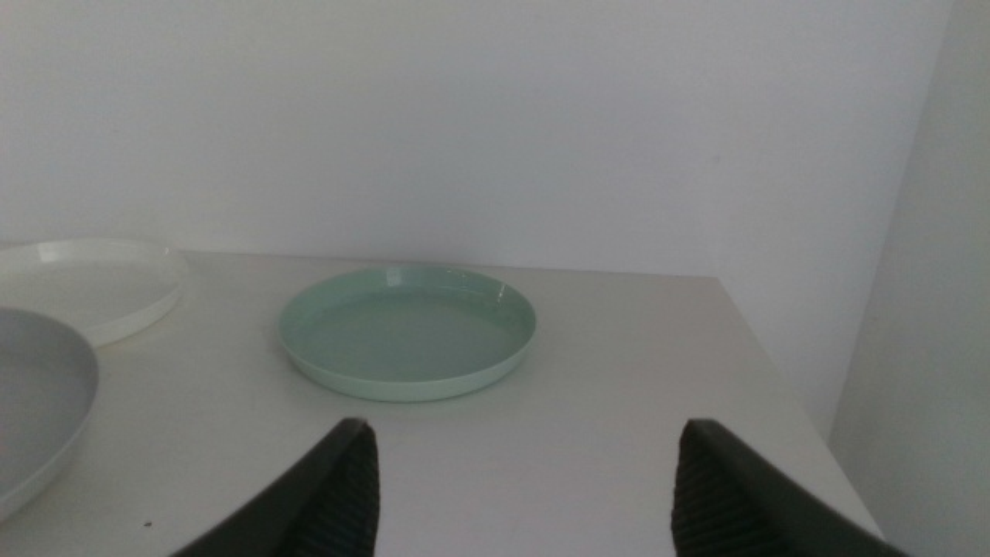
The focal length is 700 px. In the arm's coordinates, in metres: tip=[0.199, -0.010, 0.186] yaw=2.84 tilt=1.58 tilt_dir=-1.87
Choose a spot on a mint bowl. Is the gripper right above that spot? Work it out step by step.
Mint bowl: pixel (406, 328)
Spot straight below the gripper: below the picture
Gap right in the picture ≈ -0.076 m
Gap up in the picture ≈ 0.391 m
Picture right, in the arm's axes = (cos(yaw), sin(yaw)) = (cos(2.84), sin(2.84)) = (-0.955, 0.297)
Picture up, in the arm's axes = (-sin(yaw), cos(yaw)) = (-0.297, -0.955)
Move = gap right × picture right + gap up × picture up = -0.076 × (-0.955, 0.297) + 0.391 × (-0.297, -0.955) = (-0.044, -0.396) m
Goal = tip + move = (0.199, -0.010) + (-0.044, -0.396) = (0.155, -0.406) m
Length of the move = √((-0.044)² + (-0.396)²) = 0.398 m
Lined up (within 0.02 m)? 0.398 ≥ 0.02, so no
